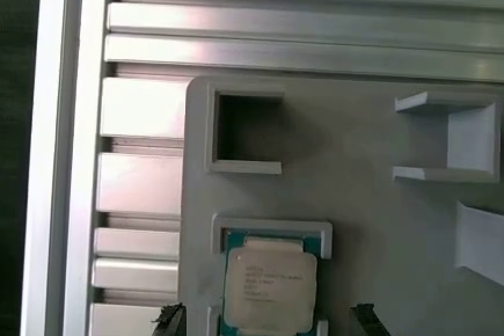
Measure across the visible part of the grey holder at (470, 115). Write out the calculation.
True size: about 3.8 cm
Edge pixels: (445, 181), (448, 93)
Size in the image = sqrt((448 - 445)^2 + (181 - 93)^2) = 88 px
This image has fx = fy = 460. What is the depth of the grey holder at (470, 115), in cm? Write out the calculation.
Distance = focal length * true size / size in the image = 460 * 3.8 / 88 = 19.9 cm
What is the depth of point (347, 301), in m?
0.23
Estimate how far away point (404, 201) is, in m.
0.23
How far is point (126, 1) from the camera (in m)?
0.25
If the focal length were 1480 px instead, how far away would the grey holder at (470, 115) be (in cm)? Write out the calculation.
Distance = focal length * true size / size in the image = 1480 * 3.8 / 88 = 63.9 cm
